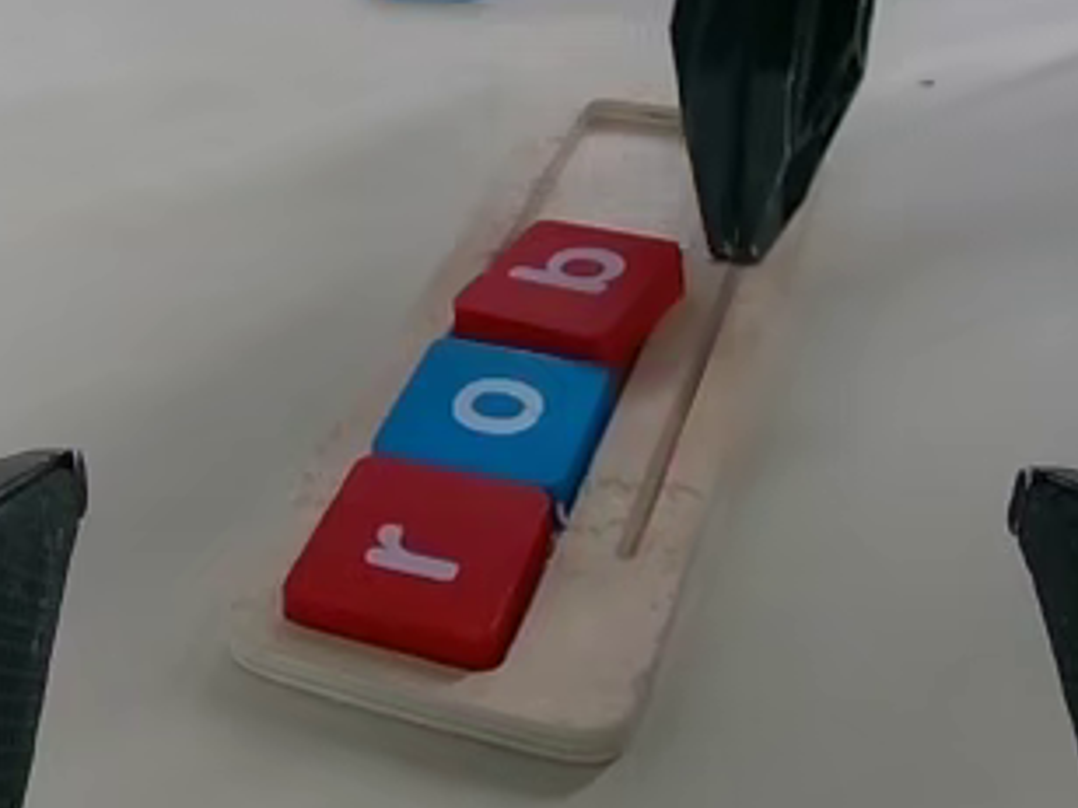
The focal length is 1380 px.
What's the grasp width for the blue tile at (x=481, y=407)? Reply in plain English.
Width-wise, the blue tile at (x=481, y=407) comes in at 0.029 m.

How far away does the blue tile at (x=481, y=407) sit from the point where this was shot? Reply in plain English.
The camera sees the blue tile at (x=481, y=407) at a depth of 0.199 m.

